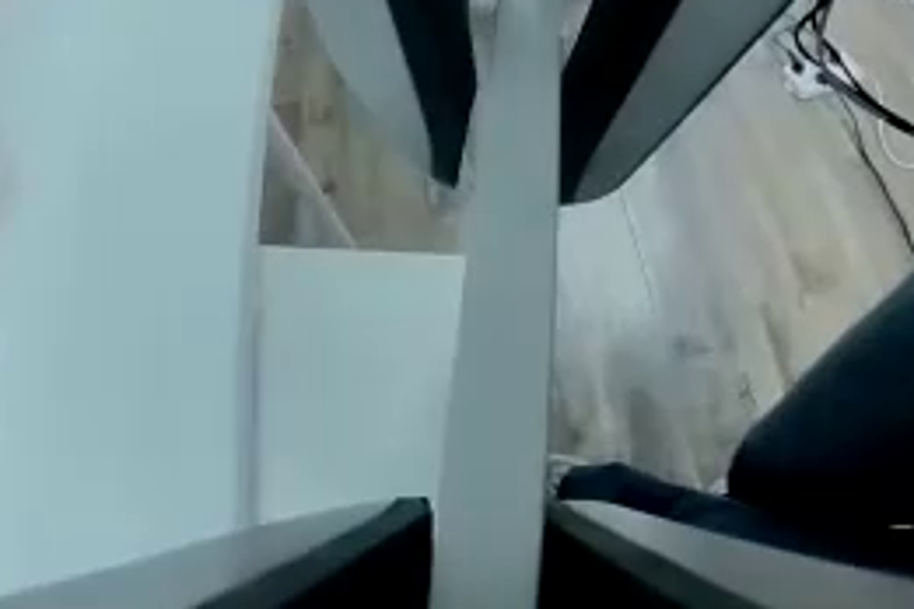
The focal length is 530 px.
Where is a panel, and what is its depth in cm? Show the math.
Position in the image: (495, 383)
Endpoints: (452, 384), (547, 392)
Apparent span = sqrt((547 - 452)^2 + (392 - 384)^2) = 95 px
Physical span ≈ 1.7 cm
Distance = focal length * physical span / apparent span = 530 * 1.7 / 95 = 9.5 cm
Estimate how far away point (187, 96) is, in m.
0.251
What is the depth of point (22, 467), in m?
0.169
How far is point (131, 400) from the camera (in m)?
0.182
